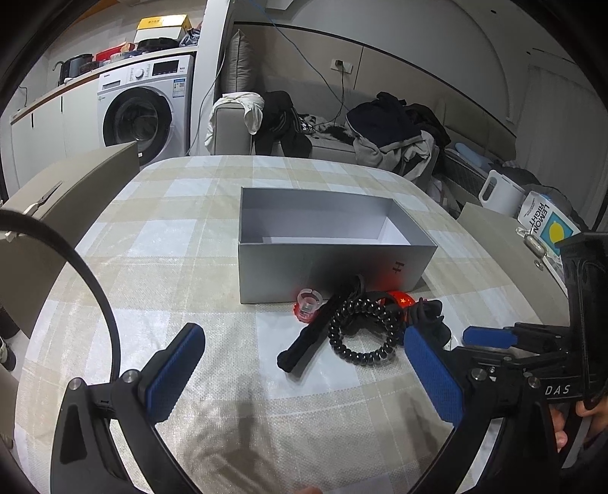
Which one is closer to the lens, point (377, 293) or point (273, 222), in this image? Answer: point (377, 293)
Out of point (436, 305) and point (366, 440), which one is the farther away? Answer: point (436, 305)
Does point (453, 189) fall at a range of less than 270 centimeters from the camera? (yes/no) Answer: yes
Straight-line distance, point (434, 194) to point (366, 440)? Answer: 171.4 centimeters
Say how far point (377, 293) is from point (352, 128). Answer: 127.7 centimeters
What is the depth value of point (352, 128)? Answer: 118.3 centimeters
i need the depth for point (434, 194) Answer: 145.7 centimeters
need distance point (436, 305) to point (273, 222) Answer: 18.4 centimeters
